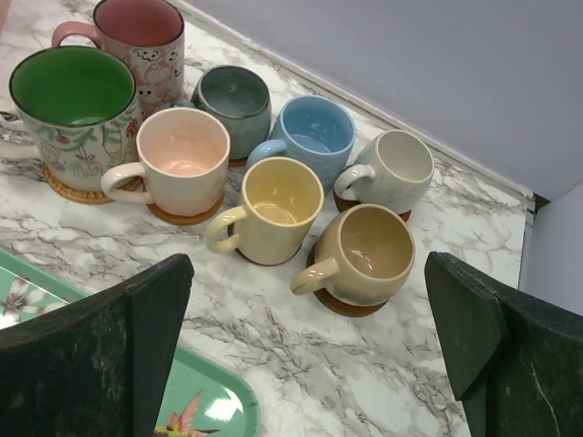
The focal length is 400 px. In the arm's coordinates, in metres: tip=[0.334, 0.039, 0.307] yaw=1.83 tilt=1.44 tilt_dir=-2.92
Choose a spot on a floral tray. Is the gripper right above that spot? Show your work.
Floral tray: at (210, 407)
Going straight down, the gripper lands at: (230, 380)
Gap right in the picture ≈ -0.015 m
Gap up in the picture ≈ -0.022 m
Picture right, in the arm's axes = (cos(yaw), sin(yaw)) = (cos(1.83), sin(1.83)) = (-0.256, 0.967)
Picture up, in the arm's axes = (-sin(yaw), cos(yaw)) = (-0.967, -0.256)
Move = gap right × picture right + gap up × picture up = -0.015 × (-0.256, 0.967) + (-0.022) × (-0.967, -0.256) = (0.025, -0.009) m
New position = tip + move = (0.334, 0.039) + (0.025, -0.009) = (0.359, 0.030) m
Distance to move = √(0.025² + (-0.009)²) = 0.027 m
Lined up (within 0.02 m)? 0.027 ≥ 0.02, so no
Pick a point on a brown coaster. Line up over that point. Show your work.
Brown coaster: at (79, 196)
Going straight down, the gripper lands at: (230, 380)
Gap right in the picture ≈ -0.181 m
Gap up in the picture ≈ 0.177 m
Picture right, in the arm's axes = (cos(yaw), sin(yaw)) = (cos(1.83), sin(1.83)) = (-0.256, 0.967)
Picture up, in the arm's axes = (-sin(yaw), cos(yaw)) = (-0.967, -0.256)
Move = gap right × picture right + gap up × picture up = -0.181 × (-0.256, 0.967) + 0.177 × (-0.967, -0.256) = (-0.125, -0.220) m
New position = tip + move = (0.334, 0.039) + (-0.125, -0.220) = (0.209, -0.181) m
Distance to move = √((-0.125)² + (-0.220)²) = 0.253 m
Lined up before moving (within 0.02 m)? 0.253 ≥ 0.02, so no
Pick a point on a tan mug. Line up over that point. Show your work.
Tan mug: at (366, 246)
Going straight down, the gripper lands at: (230, 380)
Gap right in the picture ≈ 0.134 m
Gap up in the picture ≈ 0.145 m
Picture right, in the arm's axes = (cos(yaw), sin(yaw)) = (cos(1.83), sin(1.83)) = (-0.256, 0.967)
Picture up, in the arm's axes = (-sin(yaw), cos(yaw)) = (-0.967, -0.256)
Move = gap right × picture right + gap up × picture up = 0.134 × (-0.256, 0.967) + 0.145 × (-0.967, -0.256) = (-0.175, 0.092) m
New position = tip + move = (0.334, 0.039) + (-0.175, 0.092) = (0.159, 0.131) m
Distance to move = √((-0.175)² + 0.092²) = 0.198 m
Lined up before moving (within 0.02 m)? 0.198 ≥ 0.02, so no
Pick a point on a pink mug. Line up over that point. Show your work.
Pink mug: at (138, 26)
Going straight down, the gripper lands at: (230, 380)
Gap right in the picture ≈ -0.152 m
Gap up in the picture ≈ 0.344 m
Picture right, in the arm's axes = (cos(yaw), sin(yaw)) = (cos(1.83), sin(1.83)) = (-0.256, 0.967)
Picture up, in the arm's axes = (-sin(yaw), cos(yaw)) = (-0.967, -0.256)
Move = gap right × picture right + gap up × picture up = -0.152 × (-0.256, 0.967) + 0.344 × (-0.967, -0.256) = (-0.294, -0.235) m
New position = tip + move = (0.334, 0.039) + (-0.294, -0.235) = (0.040, -0.196) m
Distance to move = √((-0.294)² + (-0.235)²) = 0.376 m
Lined up before moving (within 0.02 m)? 0.376 ≥ 0.02, so no
